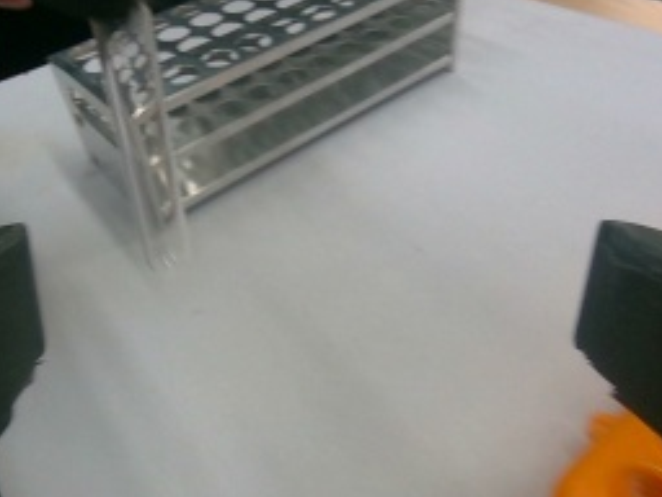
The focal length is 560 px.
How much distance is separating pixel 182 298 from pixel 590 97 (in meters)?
0.287

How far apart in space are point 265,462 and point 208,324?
73 mm

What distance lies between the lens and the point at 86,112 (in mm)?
303

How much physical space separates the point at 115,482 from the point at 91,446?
20mm

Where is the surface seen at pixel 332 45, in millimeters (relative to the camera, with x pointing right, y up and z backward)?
(0, 121, -336)

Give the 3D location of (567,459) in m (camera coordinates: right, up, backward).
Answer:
(0.083, -0.074, -0.208)

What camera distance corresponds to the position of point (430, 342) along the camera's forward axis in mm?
245

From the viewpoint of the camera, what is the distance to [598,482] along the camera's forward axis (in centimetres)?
15.3

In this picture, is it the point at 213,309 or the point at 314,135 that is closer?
the point at 213,309

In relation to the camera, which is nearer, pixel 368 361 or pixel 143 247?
pixel 368 361

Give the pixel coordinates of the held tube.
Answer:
[153,159]

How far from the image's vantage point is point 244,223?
305 millimetres

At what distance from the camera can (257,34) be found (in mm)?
307

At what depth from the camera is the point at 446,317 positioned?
0.836ft

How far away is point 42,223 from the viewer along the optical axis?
1.028 ft

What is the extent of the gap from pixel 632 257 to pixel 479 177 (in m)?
0.250

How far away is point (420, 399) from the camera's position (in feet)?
0.742

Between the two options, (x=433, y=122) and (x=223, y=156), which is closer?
(x=223, y=156)
